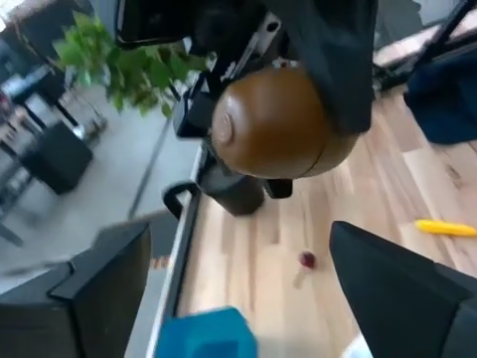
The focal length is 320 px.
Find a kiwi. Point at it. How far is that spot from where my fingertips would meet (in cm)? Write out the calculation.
Where the fingertips would meet: at (248, 238), depth ≈ 11.0 cm
Kiwi: at (281, 118), depth ≈ 11.9 cm
Ahead = object depth - fingertip depth = 11.9 - 11.0 = 0.9 cm
Right of the fingertips ≈ 1.3 cm
Down from the fingertips ≈ -4.2 cm
Total distance = sqrt(ahead^2 + right^2 + down^2) = sqrt(0.9^2 + 1.3^2 + (-4.2)^2) = 4.5 cm
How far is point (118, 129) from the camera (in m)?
4.175
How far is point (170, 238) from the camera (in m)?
2.092
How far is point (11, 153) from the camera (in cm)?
352.6
